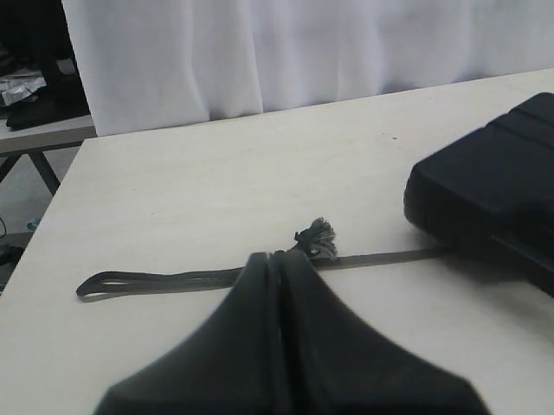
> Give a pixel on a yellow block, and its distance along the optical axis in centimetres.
I don't see any yellow block in this image.
